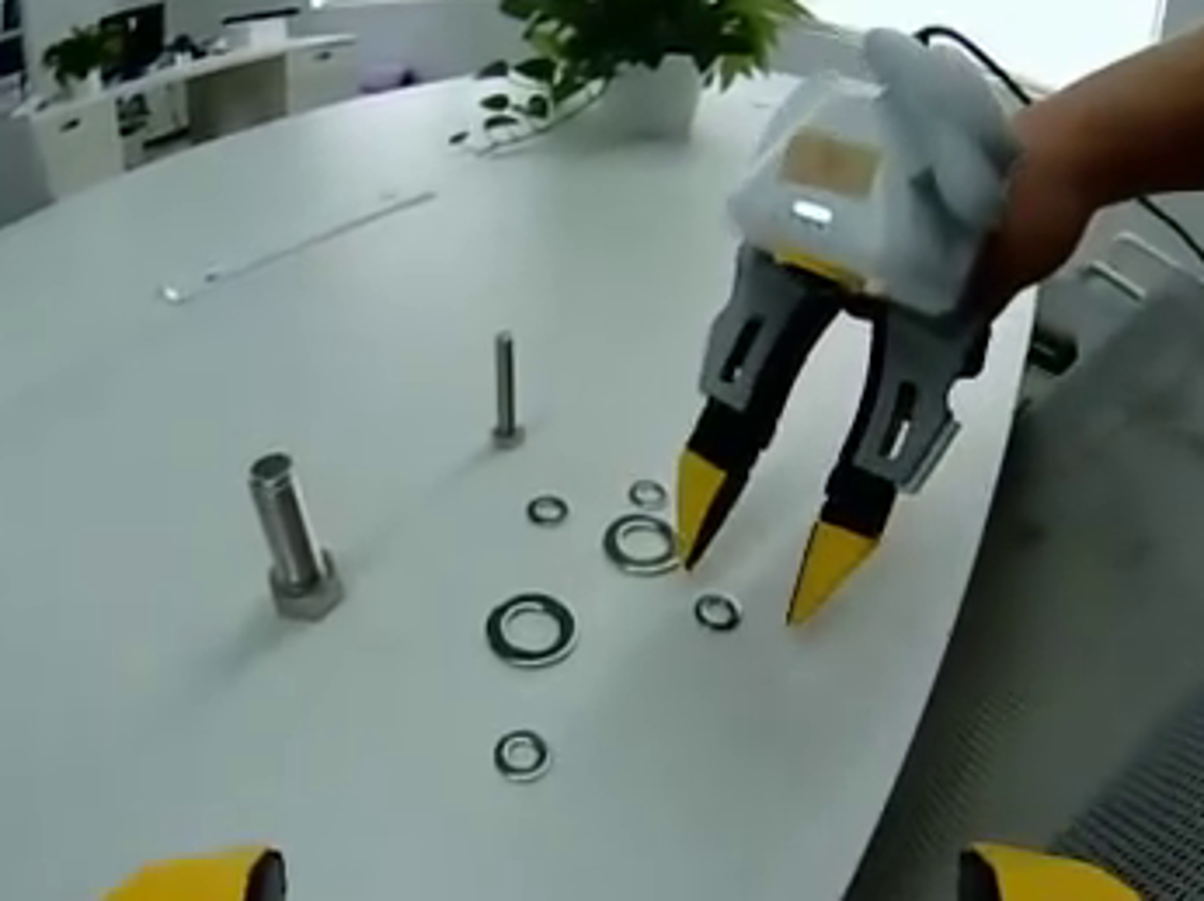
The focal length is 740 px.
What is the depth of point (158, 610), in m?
0.276
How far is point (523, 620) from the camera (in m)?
0.289
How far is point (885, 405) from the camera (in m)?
0.232
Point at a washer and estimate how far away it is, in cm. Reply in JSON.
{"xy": [509, 610], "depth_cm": 29.0}
